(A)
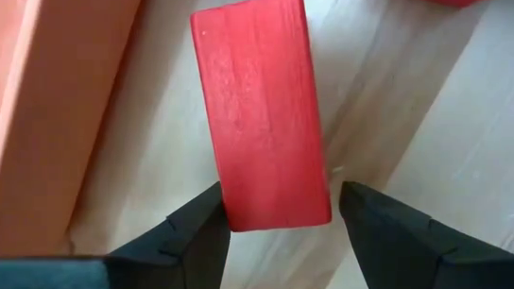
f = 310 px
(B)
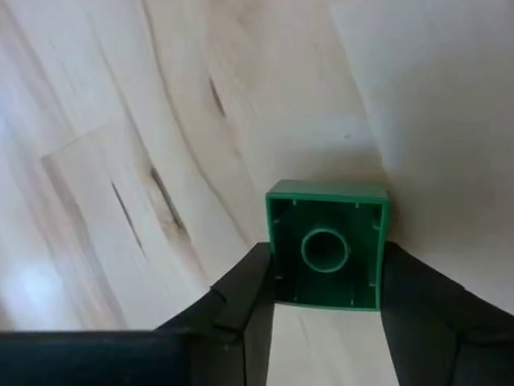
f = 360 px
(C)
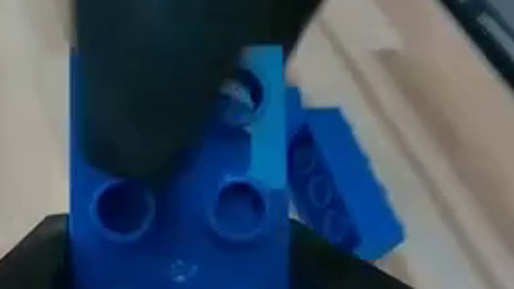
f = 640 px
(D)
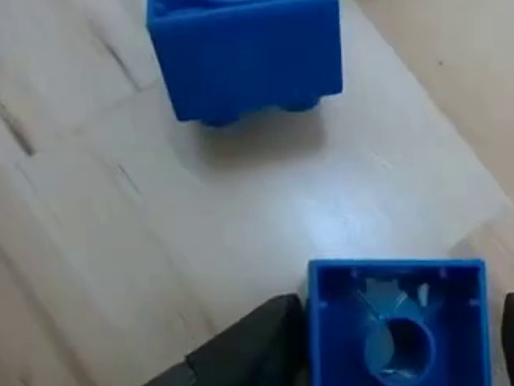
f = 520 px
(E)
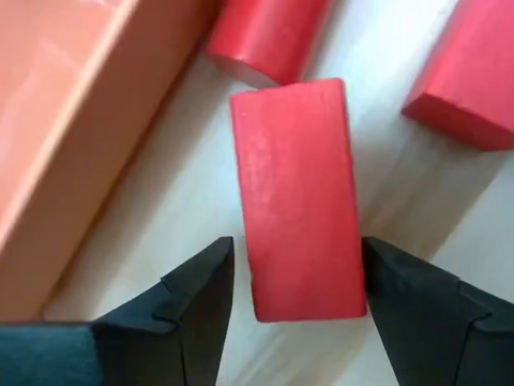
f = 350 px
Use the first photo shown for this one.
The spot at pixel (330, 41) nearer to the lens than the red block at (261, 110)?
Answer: No.
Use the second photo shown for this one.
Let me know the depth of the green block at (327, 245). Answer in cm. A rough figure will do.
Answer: 10
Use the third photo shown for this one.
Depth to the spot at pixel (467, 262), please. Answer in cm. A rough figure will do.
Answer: 31
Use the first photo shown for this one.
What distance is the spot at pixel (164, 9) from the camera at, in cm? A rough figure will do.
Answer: 11
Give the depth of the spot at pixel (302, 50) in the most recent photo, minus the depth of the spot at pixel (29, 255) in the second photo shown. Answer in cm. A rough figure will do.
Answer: -8
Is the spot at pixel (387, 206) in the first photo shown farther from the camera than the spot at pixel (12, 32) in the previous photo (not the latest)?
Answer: No.
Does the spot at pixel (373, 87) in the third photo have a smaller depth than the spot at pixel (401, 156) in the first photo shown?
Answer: No.
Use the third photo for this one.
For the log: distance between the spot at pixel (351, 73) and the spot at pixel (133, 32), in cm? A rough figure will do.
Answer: 29
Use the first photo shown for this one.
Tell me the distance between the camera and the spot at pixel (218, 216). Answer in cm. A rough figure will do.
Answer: 8
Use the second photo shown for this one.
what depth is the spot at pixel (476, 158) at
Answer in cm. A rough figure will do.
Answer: 9
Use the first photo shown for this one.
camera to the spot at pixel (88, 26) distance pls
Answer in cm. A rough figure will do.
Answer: 8
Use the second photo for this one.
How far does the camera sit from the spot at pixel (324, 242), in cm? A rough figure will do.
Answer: 10
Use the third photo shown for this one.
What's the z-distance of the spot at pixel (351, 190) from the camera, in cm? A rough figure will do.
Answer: 26
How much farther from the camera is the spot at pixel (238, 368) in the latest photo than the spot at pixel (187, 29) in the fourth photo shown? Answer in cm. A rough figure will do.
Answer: 3
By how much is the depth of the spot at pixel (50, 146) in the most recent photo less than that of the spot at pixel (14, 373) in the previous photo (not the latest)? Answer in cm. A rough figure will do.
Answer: 3
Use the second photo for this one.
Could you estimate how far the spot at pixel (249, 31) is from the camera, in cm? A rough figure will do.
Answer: 11
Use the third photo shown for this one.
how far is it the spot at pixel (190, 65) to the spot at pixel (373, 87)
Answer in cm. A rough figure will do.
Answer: 29
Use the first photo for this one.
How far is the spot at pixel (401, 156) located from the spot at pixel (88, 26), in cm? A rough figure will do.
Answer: 10
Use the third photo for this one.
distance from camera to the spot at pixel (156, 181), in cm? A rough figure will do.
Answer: 9
